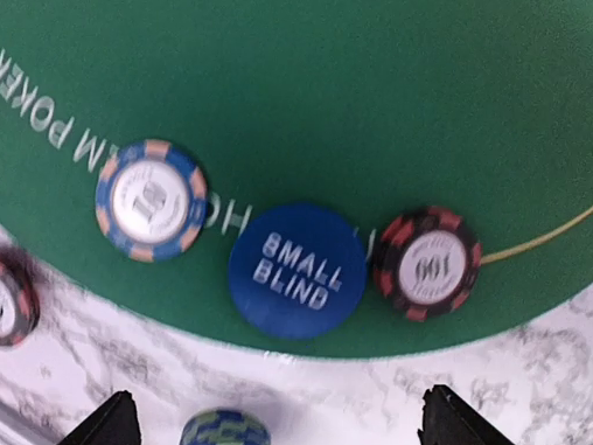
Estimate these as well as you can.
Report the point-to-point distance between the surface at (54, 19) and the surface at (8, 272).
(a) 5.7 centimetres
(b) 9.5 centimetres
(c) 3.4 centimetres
b

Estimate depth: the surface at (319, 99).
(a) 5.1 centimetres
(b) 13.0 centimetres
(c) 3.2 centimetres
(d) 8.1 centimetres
b

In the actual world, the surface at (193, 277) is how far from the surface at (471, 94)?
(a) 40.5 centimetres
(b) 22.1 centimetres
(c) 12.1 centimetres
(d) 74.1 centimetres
c

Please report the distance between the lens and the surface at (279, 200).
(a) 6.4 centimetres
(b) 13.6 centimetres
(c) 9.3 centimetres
b

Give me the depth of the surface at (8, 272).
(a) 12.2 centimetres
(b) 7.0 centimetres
a

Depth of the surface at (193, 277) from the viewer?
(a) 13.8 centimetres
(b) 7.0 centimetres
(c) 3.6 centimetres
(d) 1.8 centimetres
a

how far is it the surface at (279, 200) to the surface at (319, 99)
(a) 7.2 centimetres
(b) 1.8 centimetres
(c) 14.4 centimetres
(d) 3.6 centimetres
d

